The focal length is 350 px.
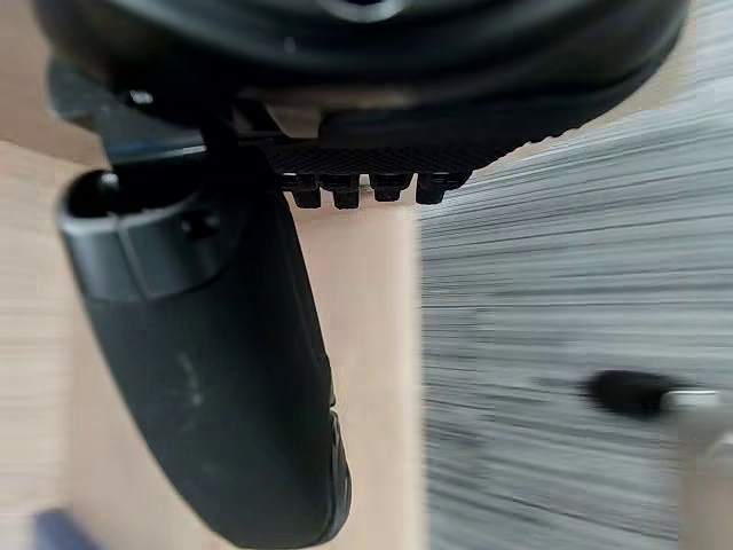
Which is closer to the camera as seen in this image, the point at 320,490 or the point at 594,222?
the point at 320,490

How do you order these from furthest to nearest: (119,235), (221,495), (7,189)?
(7,189)
(221,495)
(119,235)

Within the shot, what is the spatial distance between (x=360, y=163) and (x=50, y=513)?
2.148 ft

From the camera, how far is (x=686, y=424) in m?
0.455

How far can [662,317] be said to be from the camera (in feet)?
1.597

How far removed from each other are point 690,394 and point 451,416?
0.349m

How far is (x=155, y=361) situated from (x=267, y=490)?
0.113ft

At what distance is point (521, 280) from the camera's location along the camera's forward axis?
0.601 metres

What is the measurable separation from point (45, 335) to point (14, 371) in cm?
5.6

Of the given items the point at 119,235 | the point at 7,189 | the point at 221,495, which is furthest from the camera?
the point at 7,189

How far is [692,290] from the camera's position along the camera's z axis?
1.546ft

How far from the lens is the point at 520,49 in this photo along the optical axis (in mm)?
44

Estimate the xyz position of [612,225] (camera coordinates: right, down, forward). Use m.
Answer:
(0.371, -0.082, 0.536)

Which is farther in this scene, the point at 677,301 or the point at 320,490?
the point at 677,301

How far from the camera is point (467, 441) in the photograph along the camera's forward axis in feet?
2.027

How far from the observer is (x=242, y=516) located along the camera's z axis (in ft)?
0.225

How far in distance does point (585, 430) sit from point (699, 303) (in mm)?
238

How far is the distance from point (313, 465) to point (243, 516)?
0.017 meters

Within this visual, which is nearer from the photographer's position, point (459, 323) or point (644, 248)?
point (644, 248)

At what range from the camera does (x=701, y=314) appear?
1.515 feet

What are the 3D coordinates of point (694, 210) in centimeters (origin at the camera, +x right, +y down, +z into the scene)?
(45.2, -9.5, 48.1)

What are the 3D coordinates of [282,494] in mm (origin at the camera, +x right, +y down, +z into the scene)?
(-18, 43, 68)

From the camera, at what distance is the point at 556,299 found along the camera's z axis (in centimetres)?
56.8
